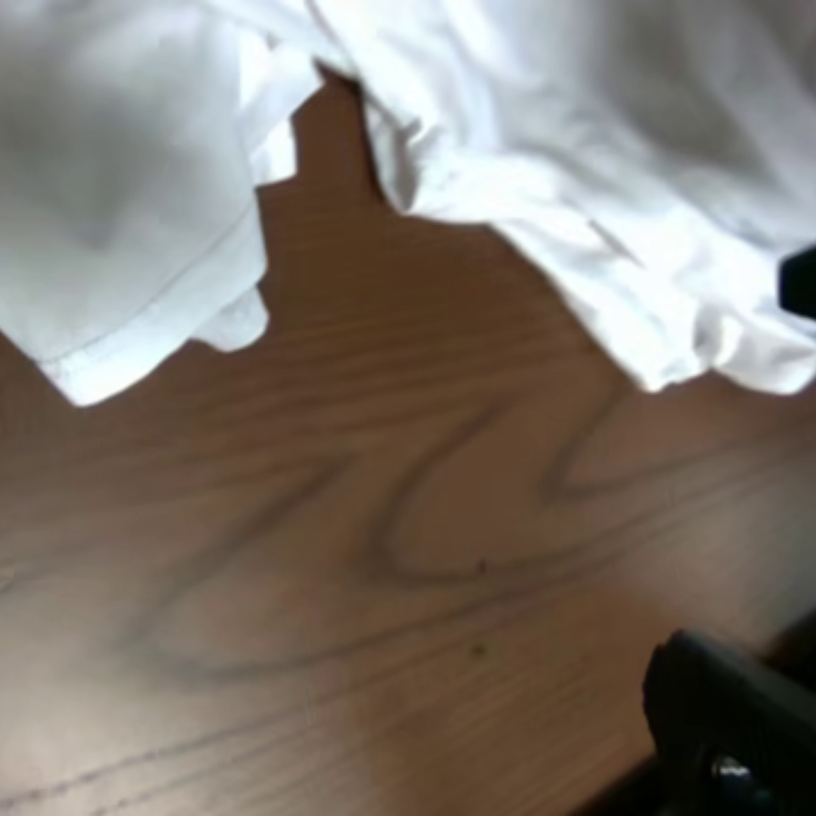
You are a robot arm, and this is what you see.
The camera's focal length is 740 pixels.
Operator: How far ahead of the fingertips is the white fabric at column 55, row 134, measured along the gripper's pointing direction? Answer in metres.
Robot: 0.147 metres
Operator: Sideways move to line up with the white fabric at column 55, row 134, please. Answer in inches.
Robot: 2.8 inches left
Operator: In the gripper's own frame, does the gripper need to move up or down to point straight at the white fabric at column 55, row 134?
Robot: up
